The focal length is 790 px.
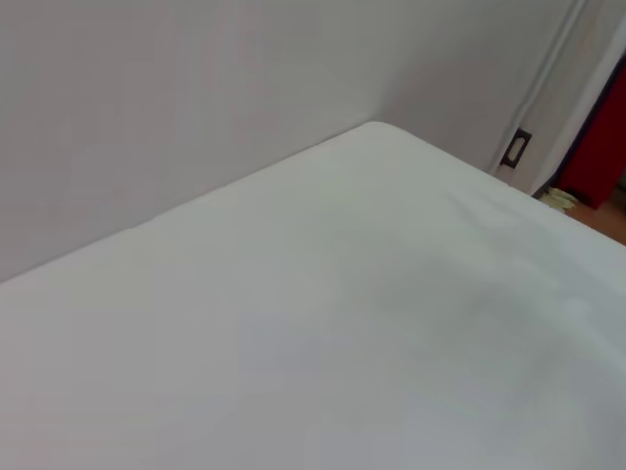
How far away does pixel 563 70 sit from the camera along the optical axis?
207.9cm

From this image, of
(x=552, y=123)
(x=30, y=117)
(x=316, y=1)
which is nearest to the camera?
(x=30, y=117)

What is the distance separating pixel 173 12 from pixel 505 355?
0.298 m

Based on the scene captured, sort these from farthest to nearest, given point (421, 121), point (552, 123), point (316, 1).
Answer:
point (552, 123) → point (421, 121) → point (316, 1)

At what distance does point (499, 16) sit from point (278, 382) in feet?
2.326

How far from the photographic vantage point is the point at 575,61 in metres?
2.057

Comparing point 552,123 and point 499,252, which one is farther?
point 552,123

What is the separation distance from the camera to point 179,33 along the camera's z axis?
0.442m

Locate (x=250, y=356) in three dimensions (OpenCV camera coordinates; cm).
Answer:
(-3.5, 6.7, 44.0)

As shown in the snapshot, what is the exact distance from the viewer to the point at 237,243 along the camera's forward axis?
0.531m

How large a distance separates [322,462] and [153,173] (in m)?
0.211

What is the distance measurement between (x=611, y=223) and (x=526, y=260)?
7.021 ft

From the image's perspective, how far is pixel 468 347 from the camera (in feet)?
1.690

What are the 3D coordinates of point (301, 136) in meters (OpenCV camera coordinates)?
(-0.009, -0.083, 0.666)

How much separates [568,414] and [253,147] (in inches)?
11.30

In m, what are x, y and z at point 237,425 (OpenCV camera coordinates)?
(-0.037, 0.094, 0.394)

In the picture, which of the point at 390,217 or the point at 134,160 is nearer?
the point at 134,160

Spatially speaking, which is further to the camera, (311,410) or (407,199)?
(407,199)

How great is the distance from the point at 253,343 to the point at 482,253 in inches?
9.90

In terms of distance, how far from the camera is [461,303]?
0.558 metres

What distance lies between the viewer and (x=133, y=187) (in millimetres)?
485

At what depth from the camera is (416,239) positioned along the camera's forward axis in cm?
61.5

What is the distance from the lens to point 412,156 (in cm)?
75.5
